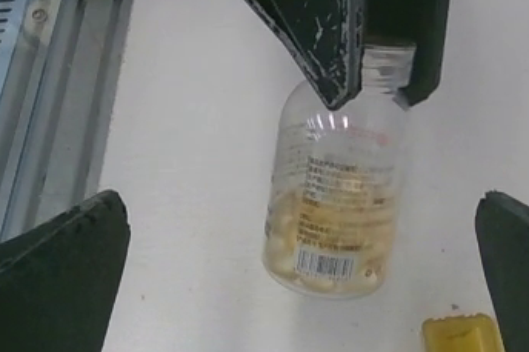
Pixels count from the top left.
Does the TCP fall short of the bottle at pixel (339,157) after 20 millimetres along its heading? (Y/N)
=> Y
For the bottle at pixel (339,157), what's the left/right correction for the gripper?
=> Right: 12 millimetres
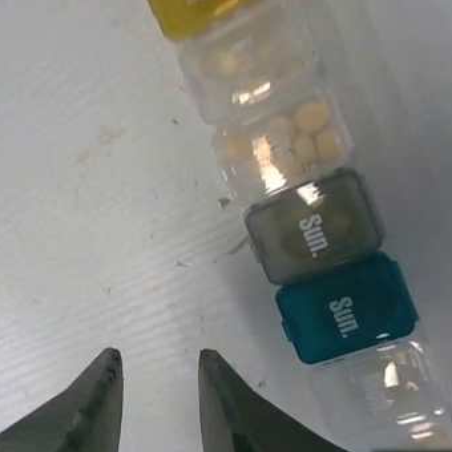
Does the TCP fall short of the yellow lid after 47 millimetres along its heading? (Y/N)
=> Y
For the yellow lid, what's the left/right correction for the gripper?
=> Right: 9 millimetres
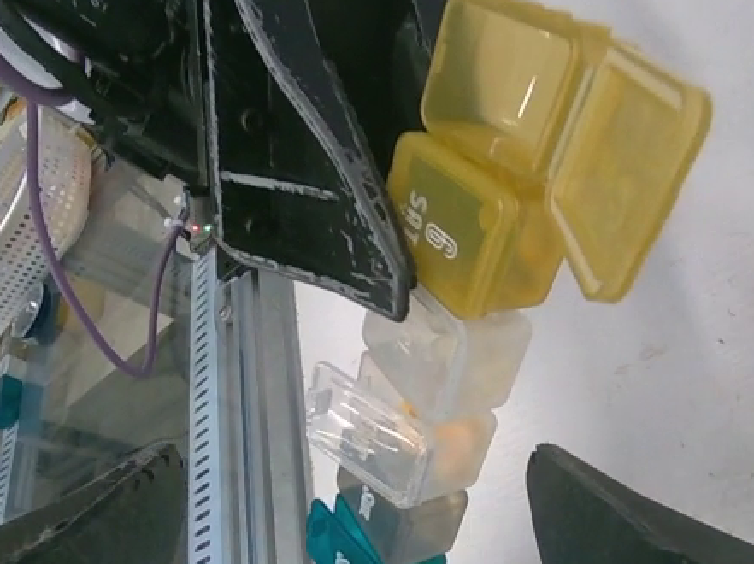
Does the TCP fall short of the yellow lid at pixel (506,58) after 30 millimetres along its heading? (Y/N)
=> Y
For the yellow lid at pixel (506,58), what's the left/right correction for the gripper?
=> Right: 28 millimetres
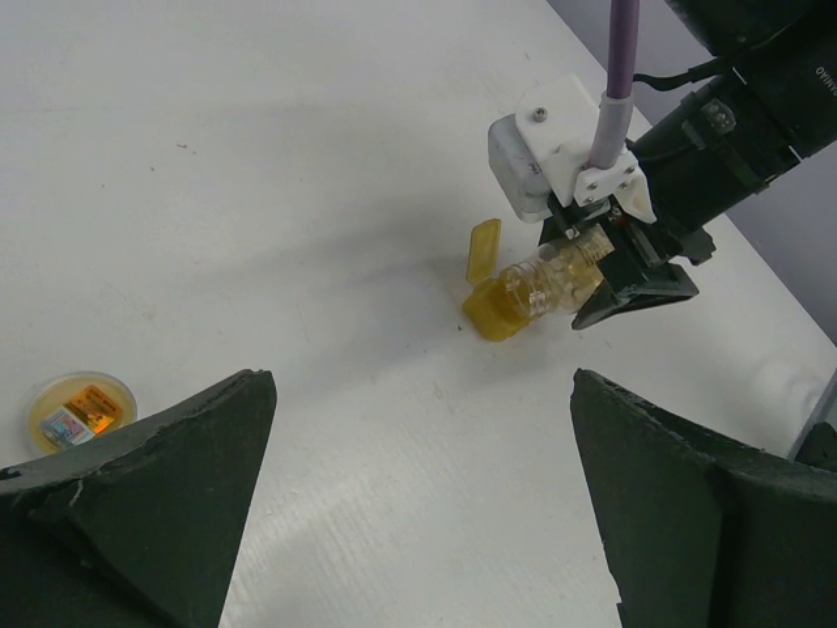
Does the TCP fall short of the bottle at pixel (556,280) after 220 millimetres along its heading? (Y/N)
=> N
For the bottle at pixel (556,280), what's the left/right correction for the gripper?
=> Right: 86 millimetres
